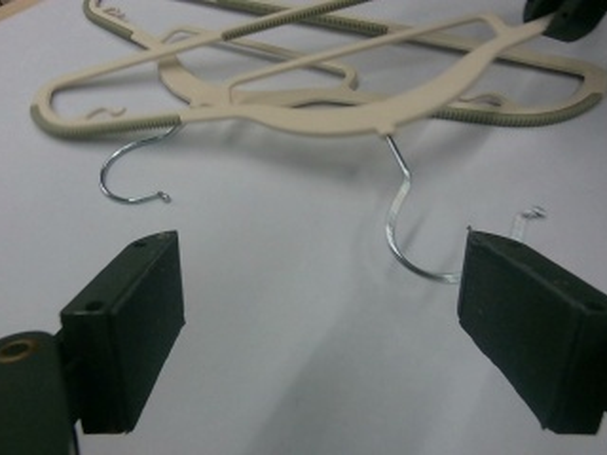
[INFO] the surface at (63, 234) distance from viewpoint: 20.0 cm.
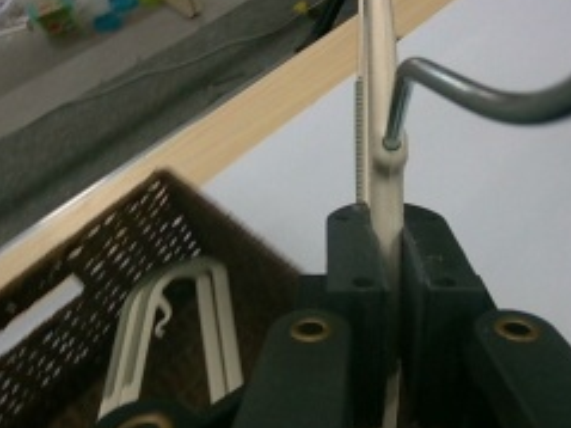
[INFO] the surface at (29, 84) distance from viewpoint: 169.7 cm.
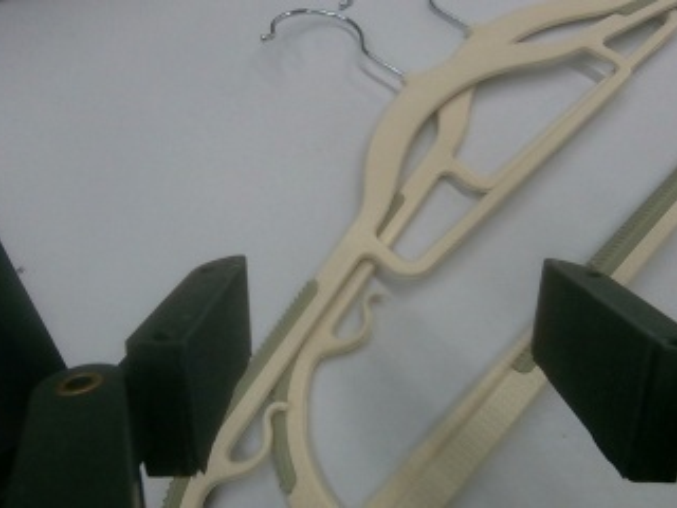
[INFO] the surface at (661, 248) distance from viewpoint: 17.7 cm.
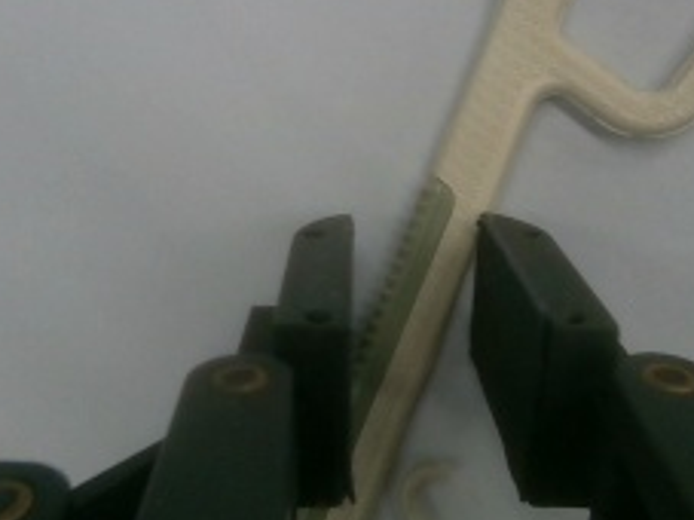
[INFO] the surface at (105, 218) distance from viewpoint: 11.4 cm.
